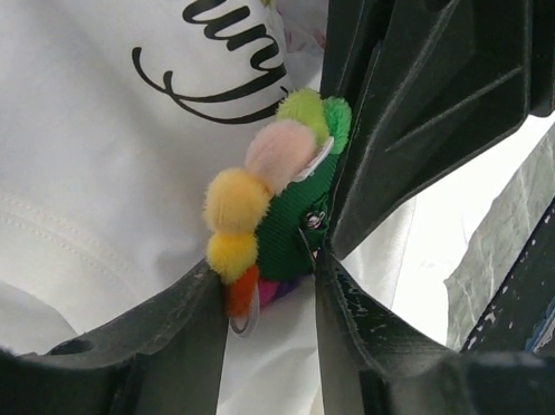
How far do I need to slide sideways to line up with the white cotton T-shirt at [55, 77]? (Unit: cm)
About 7 cm to the left.
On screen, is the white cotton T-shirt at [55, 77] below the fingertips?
Nope.
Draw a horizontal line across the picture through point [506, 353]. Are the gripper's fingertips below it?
Nope.
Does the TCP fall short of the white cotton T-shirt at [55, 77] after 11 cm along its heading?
nope
